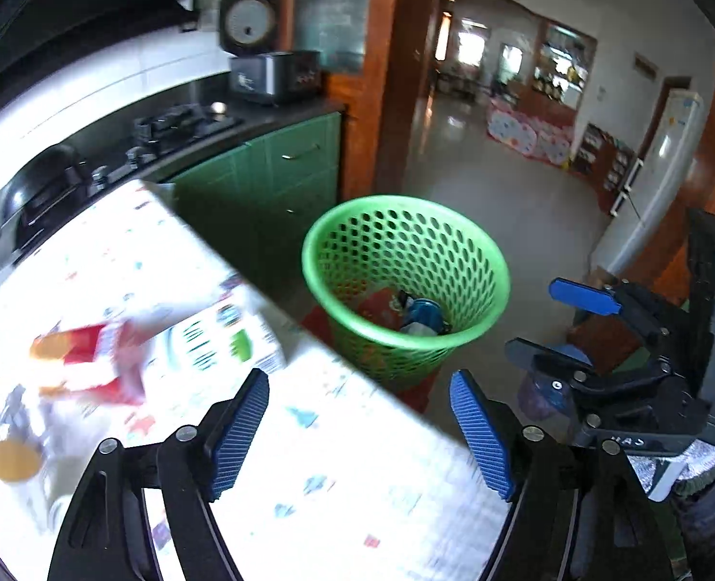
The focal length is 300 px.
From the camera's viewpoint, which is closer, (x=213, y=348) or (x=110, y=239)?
(x=213, y=348)

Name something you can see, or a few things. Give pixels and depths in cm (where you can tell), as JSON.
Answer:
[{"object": "green perforated basket", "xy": [483, 293], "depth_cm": 39.2}, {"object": "orange-topped cup", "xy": [11, 462]}, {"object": "cloth-covered table", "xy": [334, 467], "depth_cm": 18.8}, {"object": "rice cooker", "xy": [271, 76], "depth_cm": 72.6}, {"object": "blurred red packet", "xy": [93, 361]}]

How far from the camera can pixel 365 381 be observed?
23.7 cm

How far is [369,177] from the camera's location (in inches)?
42.67

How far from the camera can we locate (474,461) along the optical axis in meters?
0.193

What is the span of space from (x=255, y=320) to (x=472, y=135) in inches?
148.55

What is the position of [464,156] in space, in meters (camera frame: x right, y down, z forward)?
(1.030, -1.302, 2.551)

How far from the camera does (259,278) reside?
3.446ft

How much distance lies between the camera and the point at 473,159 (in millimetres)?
2534

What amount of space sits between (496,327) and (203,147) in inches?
51.63

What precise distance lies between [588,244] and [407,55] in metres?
2.002

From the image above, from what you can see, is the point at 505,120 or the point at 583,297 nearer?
the point at 583,297

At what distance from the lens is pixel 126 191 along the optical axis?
42.6 cm

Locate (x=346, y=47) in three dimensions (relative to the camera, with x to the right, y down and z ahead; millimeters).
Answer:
(-42, -875, 805)

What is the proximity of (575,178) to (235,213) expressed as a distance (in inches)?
154.64

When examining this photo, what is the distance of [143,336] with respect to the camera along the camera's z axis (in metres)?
0.241

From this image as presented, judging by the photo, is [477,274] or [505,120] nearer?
[477,274]

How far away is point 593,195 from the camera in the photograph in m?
2.586
